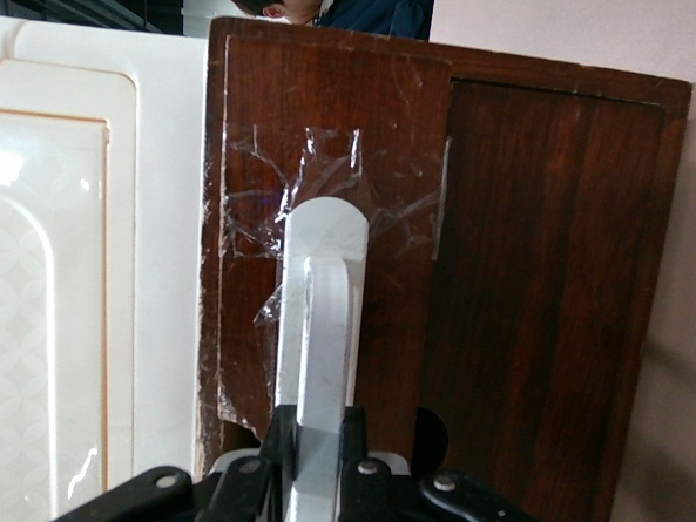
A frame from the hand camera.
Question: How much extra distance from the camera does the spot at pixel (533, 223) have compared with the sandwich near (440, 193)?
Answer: I don't see the sandwich anywhere in the frame.

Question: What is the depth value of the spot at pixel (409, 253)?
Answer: 6.7 inches.

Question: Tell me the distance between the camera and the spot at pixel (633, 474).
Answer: 8.8 inches.

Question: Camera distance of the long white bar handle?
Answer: 5.2 inches.

